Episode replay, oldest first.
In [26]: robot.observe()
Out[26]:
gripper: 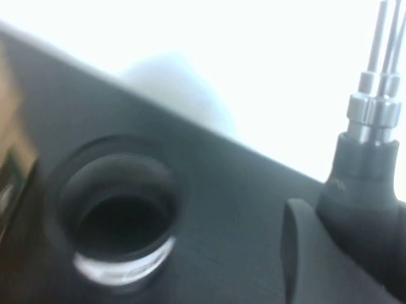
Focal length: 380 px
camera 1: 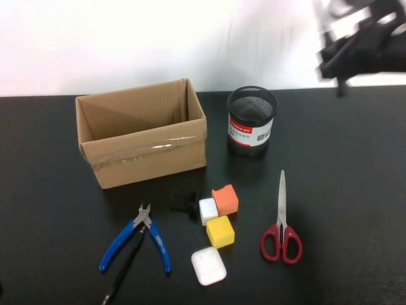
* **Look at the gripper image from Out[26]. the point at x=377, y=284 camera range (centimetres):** 7.3
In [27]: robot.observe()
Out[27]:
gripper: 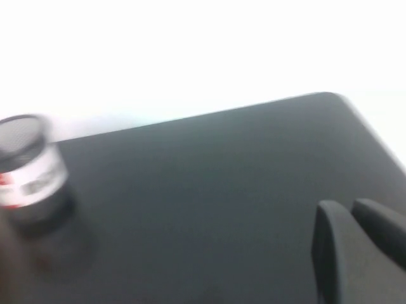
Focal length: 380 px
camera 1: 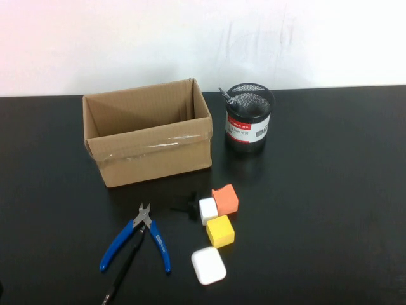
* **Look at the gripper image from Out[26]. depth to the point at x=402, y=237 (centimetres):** 9.4
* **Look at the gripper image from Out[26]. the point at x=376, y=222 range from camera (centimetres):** 9.8
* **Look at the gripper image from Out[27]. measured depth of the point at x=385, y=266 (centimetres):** 7.9
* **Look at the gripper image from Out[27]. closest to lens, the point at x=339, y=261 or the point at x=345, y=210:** point at x=339, y=261
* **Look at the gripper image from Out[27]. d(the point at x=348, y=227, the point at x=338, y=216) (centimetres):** 0.7
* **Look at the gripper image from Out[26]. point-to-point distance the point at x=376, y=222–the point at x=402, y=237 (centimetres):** 0.7
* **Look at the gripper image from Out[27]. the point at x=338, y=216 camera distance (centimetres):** 10.3
